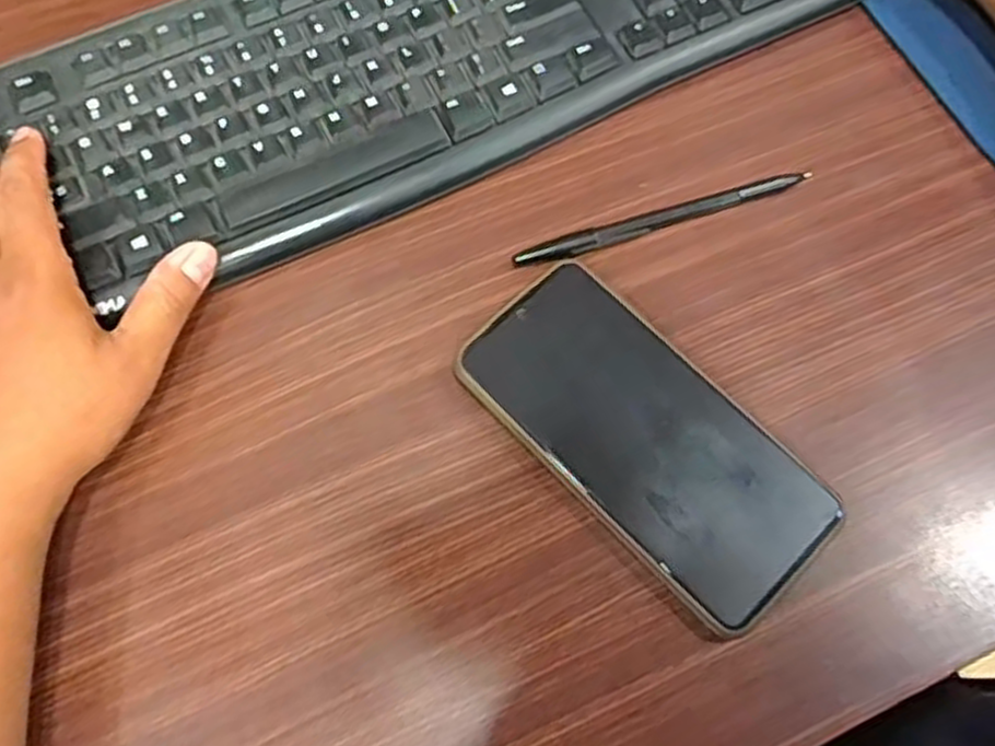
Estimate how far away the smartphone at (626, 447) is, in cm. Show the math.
Opposite edges: (511, 301), (792, 579)
True span across the line of sight ≈ 17.0 cm
Apparent span = √((792 - 511)² + (579 - 301)²) = 395 px
Focal length ≈ 830 px
Depth = focal length × true span / apparent span = 830 × 17.0 / 395 = 35.7 cm
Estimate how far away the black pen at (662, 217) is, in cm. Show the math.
Opposite edges: (512, 261), (809, 178)
True span across the line of sight ≈ 14.7 cm
Apparent span = √((809 - 512)² + (261 - 178)²) = 308 px
Depth = focal length × true span / apparent span = 830 × 14.7 / 308 = 39.6 cm
